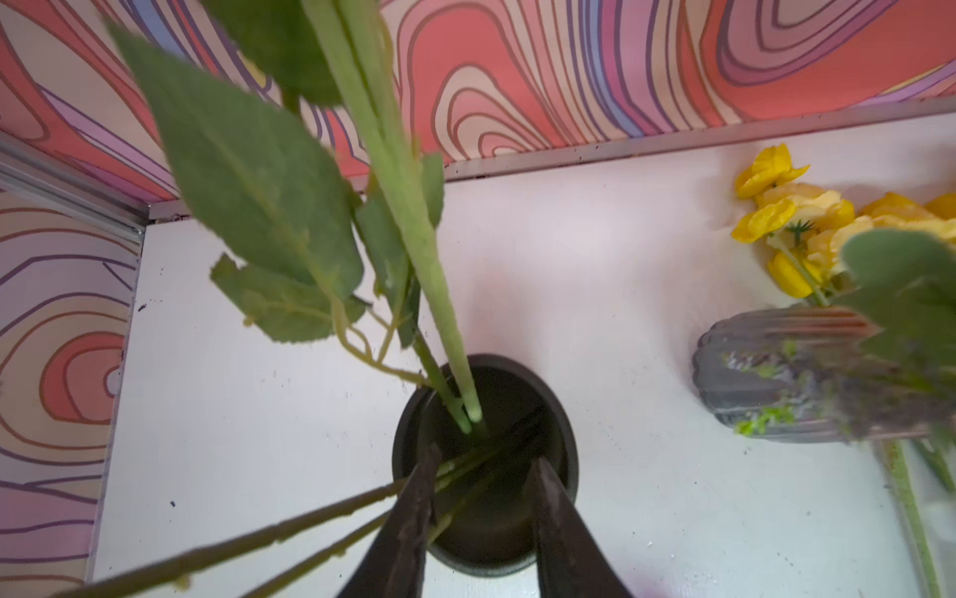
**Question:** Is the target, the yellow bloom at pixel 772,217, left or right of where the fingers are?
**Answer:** Right.

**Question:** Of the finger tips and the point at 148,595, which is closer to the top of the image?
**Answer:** The finger tips.

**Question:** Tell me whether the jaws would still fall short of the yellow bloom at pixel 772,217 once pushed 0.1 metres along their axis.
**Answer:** Yes.

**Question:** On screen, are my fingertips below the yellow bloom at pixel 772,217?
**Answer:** Yes.

